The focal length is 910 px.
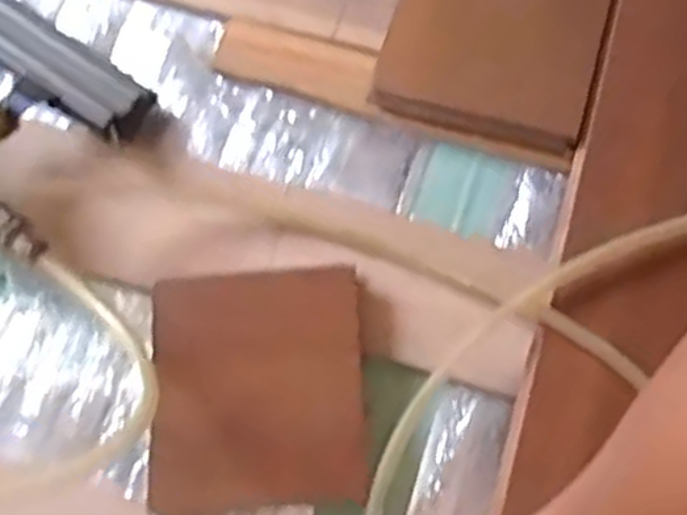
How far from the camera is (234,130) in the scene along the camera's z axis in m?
0.56

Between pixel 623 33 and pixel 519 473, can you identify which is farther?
pixel 623 33

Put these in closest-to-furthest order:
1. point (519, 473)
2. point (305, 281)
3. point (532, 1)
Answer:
point (519, 473) → point (305, 281) → point (532, 1)

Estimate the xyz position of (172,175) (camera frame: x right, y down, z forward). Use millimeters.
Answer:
(-102, -50, 552)

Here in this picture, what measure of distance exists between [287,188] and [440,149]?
9.7cm

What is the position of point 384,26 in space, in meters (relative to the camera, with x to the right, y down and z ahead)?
(0.026, -0.145, 0.563)

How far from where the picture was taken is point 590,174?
1.655 ft

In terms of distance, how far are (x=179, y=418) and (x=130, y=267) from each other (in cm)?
10.4

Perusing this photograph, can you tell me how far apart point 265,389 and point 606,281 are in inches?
7.52

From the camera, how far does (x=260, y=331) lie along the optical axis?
49.2cm

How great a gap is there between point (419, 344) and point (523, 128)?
0.473 ft

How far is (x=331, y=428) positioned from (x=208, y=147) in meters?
0.20

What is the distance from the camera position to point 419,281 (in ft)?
1.71

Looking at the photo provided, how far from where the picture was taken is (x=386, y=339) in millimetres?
509

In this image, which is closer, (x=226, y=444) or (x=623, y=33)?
(x=226, y=444)

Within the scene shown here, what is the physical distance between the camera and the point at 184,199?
0.55 m

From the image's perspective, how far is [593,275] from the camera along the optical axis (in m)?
0.48

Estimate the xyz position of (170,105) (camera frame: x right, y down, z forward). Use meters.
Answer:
(-0.107, -0.095, 0.572)

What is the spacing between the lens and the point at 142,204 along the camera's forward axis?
1.777 ft

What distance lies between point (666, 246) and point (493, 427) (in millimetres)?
137

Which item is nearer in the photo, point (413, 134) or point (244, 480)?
point (244, 480)

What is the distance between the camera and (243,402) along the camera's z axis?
1.550 feet

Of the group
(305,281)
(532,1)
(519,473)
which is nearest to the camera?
(519,473)
